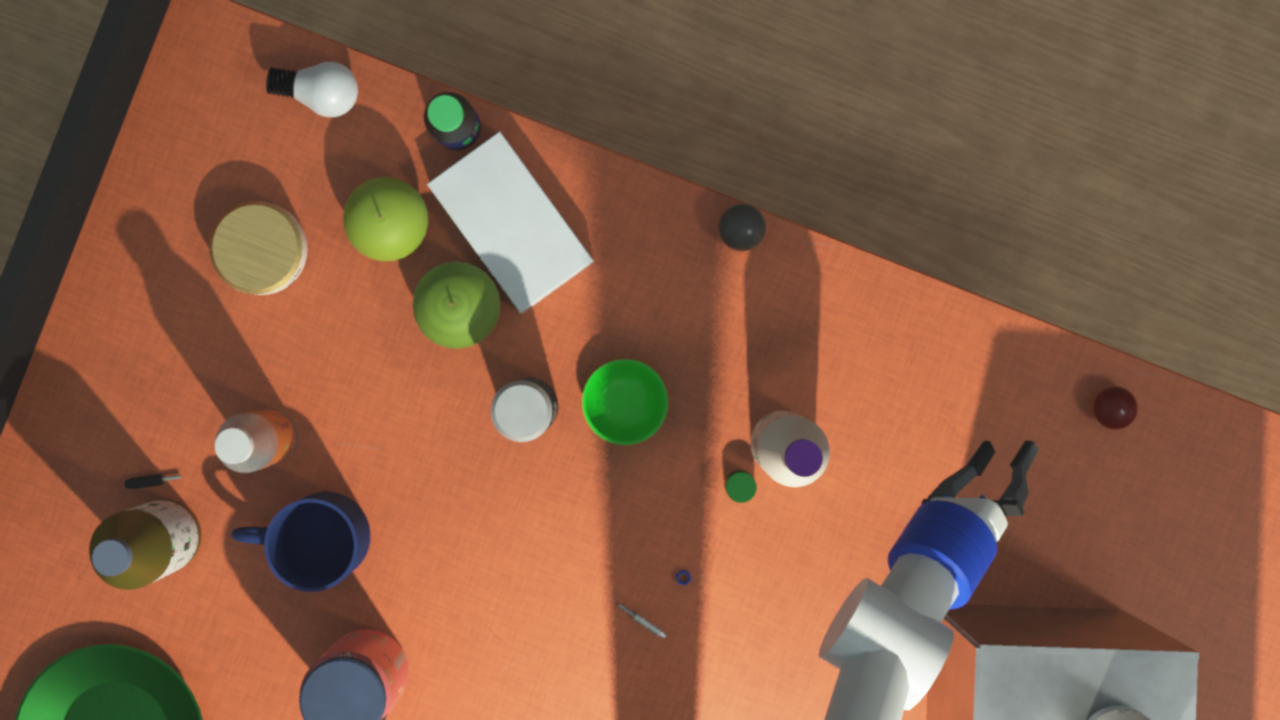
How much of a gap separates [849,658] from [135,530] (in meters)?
0.627

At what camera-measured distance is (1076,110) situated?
2.642 metres

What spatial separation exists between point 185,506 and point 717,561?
0.496m

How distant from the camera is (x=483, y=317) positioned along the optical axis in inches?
67.04

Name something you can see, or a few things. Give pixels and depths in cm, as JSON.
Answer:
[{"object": "jar", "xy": [355, 679], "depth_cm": 161.9}, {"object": "bowl", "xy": [625, 402], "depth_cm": 176.2}]

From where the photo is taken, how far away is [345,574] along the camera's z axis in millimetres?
1684

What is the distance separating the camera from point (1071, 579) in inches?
69.61

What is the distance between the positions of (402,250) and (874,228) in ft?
3.541

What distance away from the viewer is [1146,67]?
264.1cm

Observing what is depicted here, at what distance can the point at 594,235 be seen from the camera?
1764mm

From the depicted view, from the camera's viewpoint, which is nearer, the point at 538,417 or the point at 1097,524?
the point at 538,417

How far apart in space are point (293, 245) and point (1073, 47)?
133.4 cm

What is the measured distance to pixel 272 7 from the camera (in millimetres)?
2640

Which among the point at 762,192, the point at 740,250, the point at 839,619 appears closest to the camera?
the point at 839,619

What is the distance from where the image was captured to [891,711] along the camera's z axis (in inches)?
54.11

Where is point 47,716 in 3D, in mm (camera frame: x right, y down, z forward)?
(-548, 330, 1759)

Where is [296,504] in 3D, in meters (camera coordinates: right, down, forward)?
(-0.304, 0.128, 1.683)

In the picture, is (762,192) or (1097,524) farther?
(762,192)
